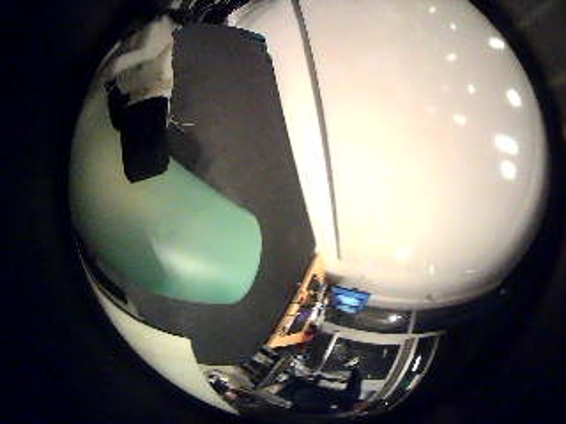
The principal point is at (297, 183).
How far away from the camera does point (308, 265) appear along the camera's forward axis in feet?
2.211

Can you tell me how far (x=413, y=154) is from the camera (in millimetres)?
417

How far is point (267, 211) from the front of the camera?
42.8 cm

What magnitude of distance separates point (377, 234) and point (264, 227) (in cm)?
55.9

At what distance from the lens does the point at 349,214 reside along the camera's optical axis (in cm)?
64.1

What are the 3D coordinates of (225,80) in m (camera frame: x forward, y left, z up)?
(0.268, 0.230, 0.273)

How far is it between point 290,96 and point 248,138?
0.289 meters

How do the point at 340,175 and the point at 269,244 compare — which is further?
the point at 340,175

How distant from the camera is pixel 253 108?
36.8 cm

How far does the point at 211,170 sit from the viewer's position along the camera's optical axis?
0.264 m

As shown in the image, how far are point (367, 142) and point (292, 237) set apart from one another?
495 millimetres

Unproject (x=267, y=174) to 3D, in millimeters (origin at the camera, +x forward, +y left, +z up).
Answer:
(432, 139, 22)

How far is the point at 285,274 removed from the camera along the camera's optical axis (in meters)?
0.491

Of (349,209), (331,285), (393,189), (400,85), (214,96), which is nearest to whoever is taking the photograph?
(214,96)

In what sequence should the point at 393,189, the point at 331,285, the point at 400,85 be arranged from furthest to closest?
the point at 331,285 → the point at 393,189 → the point at 400,85

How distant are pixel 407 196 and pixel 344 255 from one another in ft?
1.832

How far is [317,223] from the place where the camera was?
747 mm

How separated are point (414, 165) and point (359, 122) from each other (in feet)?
0.876

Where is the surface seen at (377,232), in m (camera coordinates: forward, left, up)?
(0.617, -0.348, -0.267)

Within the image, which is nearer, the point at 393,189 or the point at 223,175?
the point at 223,175

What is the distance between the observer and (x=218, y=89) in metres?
0.256

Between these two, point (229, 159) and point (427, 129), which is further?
point (427, 129)

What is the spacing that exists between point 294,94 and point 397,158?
48.0 centimetres
